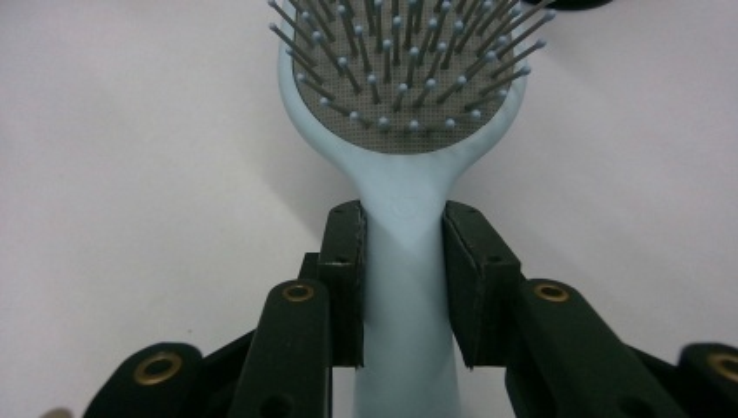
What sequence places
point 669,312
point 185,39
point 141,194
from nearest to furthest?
point 669,312, point 141,194, point 185,39

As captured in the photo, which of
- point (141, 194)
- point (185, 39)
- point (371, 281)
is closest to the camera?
point (371, 281)

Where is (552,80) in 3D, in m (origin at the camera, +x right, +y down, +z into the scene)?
(0.086, -0.059, 0.176)

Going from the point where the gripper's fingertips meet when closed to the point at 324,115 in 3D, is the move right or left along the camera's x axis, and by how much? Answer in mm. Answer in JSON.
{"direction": "left", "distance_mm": 19}

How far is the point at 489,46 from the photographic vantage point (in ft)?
0.291

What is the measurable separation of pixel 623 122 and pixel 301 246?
15.0 centimetres

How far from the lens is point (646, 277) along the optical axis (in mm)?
140

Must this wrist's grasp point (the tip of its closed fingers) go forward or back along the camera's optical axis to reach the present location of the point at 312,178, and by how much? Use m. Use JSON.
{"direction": "forward", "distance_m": 0.046}

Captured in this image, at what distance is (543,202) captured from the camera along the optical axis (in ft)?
0.500

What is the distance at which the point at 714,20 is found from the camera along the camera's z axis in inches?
7.41

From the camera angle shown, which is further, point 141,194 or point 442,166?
point 141,194

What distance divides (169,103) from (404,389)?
0.162 meters

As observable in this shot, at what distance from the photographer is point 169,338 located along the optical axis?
0.135m

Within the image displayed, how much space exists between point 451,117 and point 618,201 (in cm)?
10.6

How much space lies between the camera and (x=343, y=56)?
8.8 cm

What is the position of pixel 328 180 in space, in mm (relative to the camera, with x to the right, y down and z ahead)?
(-17, -12, 158)

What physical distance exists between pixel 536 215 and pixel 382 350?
98 mm

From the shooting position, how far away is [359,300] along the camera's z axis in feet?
0.248

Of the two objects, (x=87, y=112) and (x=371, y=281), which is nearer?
(x=371, y=281)

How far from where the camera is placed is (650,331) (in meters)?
0.133

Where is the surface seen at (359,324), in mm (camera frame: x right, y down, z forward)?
(-2, 23, 76)

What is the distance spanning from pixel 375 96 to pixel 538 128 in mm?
109

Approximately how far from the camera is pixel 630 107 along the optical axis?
0.556ft

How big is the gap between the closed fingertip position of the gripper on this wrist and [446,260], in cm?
2.6

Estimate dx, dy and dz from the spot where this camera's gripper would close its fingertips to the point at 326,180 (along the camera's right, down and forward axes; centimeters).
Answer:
(-2.6, -1.8, 4.6)

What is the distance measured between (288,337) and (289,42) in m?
0.064

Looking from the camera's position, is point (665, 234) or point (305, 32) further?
point (665, 234)
